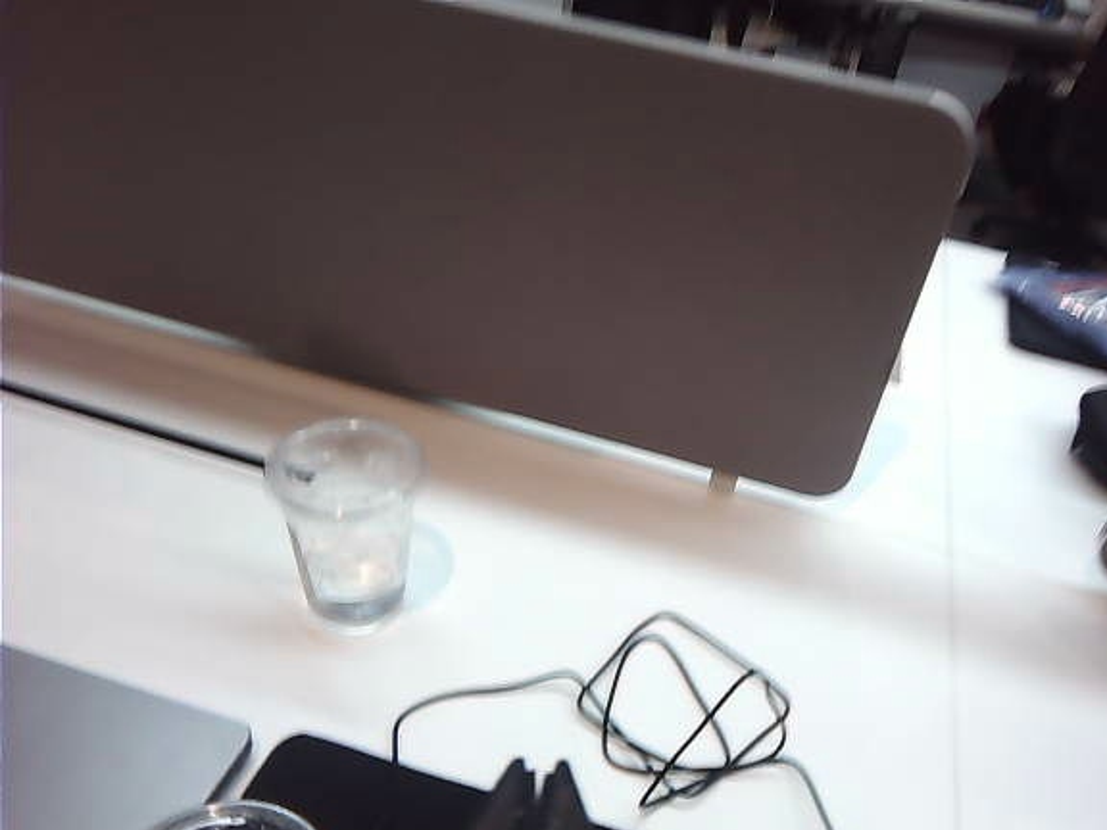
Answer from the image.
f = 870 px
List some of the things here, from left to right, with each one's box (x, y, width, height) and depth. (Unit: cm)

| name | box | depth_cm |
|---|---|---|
| gray desk divider panel | [2, 0, 969, 494] | 64.9 |
| clear plastic cup | [265, 419, 160, 213] | 53.9 |

